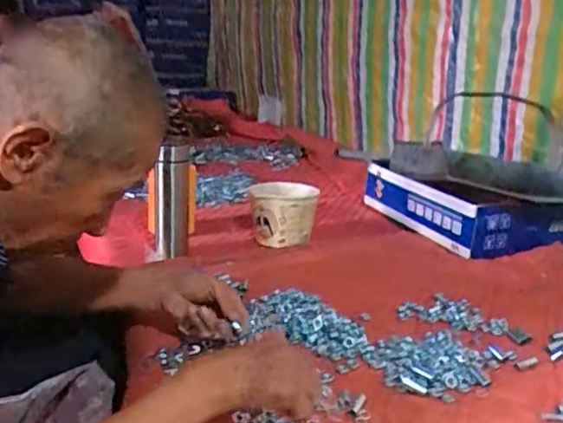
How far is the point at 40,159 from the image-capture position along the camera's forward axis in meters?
0.562

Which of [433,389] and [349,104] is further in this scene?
[349,104]

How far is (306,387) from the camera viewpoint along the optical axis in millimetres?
616

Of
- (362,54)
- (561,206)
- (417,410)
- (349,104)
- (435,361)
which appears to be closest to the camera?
(417,410)

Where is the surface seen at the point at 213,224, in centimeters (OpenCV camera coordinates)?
(-16.3, 3.0, 144.1)

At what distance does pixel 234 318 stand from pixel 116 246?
20.95 inches

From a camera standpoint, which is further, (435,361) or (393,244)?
(393,244)

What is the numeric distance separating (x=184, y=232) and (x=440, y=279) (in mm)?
526

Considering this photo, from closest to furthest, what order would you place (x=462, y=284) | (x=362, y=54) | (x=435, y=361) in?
(x=435, y=361) → (x=462, y=284) → (x=362, y=54)

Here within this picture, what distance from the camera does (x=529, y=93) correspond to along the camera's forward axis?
1.363 metres

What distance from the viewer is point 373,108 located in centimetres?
211.6

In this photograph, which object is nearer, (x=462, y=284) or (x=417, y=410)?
(x=417, y=410)

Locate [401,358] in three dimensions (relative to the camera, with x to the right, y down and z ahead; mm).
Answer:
(165, 201, 824)

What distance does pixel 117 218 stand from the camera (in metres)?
1.275

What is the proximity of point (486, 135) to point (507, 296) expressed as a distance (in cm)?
58.1

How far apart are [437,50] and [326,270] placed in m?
0.806

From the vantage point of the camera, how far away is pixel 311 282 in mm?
1137

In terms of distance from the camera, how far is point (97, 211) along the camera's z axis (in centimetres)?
61.7

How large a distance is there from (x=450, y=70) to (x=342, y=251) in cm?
66.9

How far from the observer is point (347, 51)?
7.016 feet

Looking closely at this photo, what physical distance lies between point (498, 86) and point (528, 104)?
9.4 cm

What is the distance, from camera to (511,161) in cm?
147.7

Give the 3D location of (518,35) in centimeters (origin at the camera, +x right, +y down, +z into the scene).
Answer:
(55.1, -41.0, 139.5)
